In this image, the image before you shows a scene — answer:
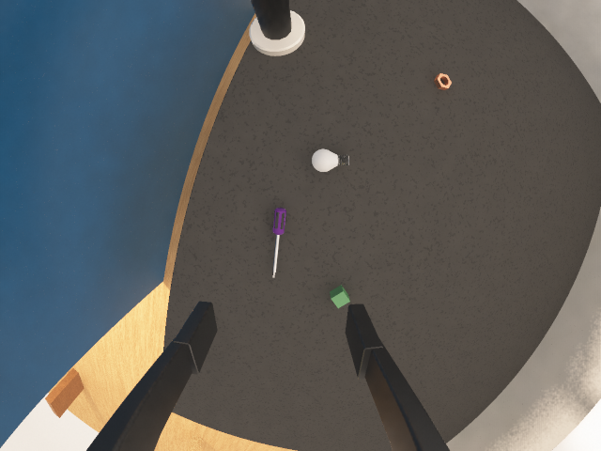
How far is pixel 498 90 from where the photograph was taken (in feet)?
1.06

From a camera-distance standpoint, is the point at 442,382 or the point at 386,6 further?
the point at 442,382

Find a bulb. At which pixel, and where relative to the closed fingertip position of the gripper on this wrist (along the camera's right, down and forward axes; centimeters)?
(328, 160), offset (5.2, -15.4, 18.6)

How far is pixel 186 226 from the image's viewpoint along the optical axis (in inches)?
15.77

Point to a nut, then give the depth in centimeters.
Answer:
(440, 84), 32.0 centimeters

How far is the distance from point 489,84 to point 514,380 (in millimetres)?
904

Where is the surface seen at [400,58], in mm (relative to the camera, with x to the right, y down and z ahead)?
(168, -280, 325)

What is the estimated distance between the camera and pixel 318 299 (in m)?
0.43

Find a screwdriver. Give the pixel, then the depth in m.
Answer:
[278,229], 0.379 m

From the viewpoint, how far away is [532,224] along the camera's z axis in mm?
383

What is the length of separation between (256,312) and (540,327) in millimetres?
834

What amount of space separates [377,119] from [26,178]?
66.3 centimetres

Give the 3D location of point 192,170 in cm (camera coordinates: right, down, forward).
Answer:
(-49.9, -25.3, 104.3)

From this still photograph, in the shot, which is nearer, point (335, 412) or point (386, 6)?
point (386, 6)

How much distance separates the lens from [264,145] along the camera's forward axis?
1.204 feet

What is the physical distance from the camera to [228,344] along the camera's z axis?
458mm

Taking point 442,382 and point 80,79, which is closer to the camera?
point 80,79

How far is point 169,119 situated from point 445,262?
0.91 meters

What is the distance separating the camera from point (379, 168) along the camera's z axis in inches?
14.61

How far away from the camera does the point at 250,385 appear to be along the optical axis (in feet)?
1.60

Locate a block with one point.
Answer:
(339, 296)
